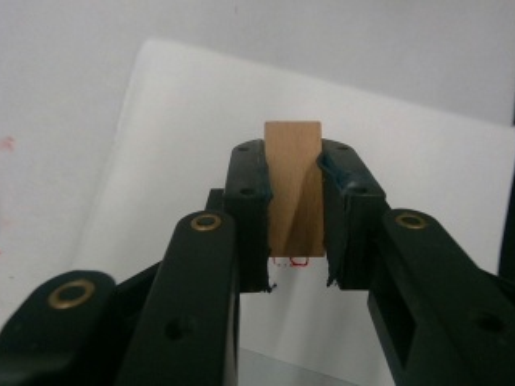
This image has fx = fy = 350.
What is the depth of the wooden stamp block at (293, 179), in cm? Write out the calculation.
Actual size: about 4.0 cm
Edge pixels: (292, 120), (296, 255)
Size in the image = sqrt((296 - 292)^2 + (255 - 120)^2) = 135 px
Distance from the camera = focal length * actual size / size in the image = 350 * 4.0 / 135 = 10.4 cm
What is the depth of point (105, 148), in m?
0.14
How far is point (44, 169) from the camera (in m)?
0.14
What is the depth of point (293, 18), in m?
0.15
